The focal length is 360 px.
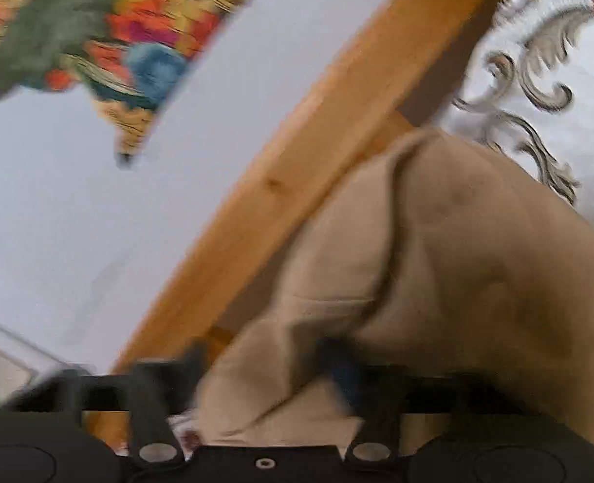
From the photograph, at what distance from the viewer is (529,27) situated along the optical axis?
0.591 feet

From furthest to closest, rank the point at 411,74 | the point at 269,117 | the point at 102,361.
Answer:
the point at 102,361
the point at 269,117
the point at 411,74

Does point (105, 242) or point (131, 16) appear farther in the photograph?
point (105, 242)

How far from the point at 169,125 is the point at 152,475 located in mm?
312

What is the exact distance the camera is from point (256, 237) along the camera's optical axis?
0.292 metres

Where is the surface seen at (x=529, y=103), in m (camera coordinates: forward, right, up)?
(0.194, 0.155, 0.092)

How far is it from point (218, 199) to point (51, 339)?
0.296 metres

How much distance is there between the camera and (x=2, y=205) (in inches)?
11.71

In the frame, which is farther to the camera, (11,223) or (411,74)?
(11,223)

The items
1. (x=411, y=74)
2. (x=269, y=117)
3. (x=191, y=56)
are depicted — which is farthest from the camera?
(x=269, y=117)

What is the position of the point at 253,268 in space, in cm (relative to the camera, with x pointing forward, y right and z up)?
(30.5, -3.7, -2.3)

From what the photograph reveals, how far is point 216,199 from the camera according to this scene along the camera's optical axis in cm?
34.6

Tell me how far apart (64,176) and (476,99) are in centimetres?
37.3

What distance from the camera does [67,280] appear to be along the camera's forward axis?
353 millimetres

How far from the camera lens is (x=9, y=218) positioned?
12.02 inches

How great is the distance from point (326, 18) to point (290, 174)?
156mm

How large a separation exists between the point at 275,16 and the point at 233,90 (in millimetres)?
79

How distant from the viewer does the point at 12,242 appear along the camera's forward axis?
1.042 feet

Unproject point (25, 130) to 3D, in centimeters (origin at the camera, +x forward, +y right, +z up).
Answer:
(27.2, -26.2, 11.4)

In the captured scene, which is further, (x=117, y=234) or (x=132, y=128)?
(x=117, y=234)

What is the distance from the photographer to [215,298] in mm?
311

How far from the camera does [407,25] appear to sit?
0.236 metres

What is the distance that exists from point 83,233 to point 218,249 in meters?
0.157
